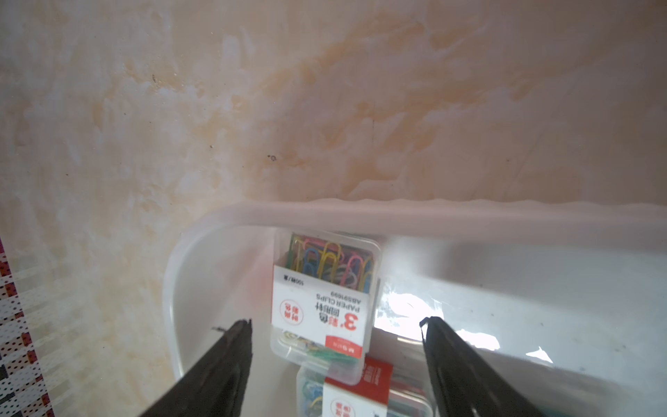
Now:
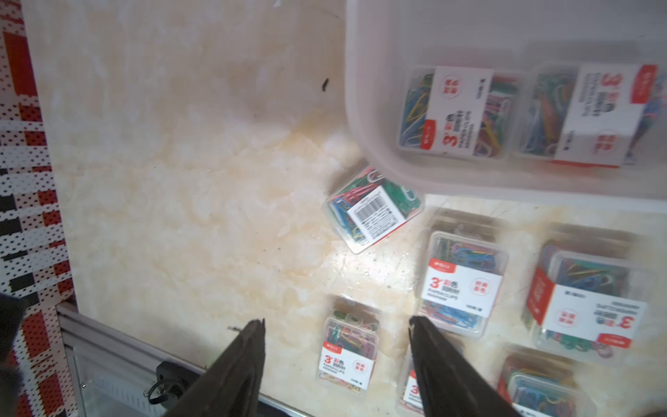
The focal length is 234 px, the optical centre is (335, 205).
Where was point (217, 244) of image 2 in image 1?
out of view
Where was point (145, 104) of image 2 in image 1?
[87, 290]
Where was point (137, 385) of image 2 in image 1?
out of view
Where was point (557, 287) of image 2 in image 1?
out of view
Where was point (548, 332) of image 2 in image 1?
out of view
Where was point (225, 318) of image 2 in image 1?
out of view
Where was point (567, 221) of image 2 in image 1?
out of view
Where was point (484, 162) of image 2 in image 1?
out of view
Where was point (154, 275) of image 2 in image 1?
out of view
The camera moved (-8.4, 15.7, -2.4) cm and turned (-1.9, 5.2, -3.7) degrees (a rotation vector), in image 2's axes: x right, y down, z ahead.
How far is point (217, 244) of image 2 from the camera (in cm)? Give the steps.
Match in image 1: out of view, so can't triangulate
Depth by eye: about 25.8 cm
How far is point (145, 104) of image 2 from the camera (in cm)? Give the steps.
Match in image 1: (87, 290)
Lens distortion: small, but non-square pixels can throw off triangulation
Depth by eye: about 24.5 cm
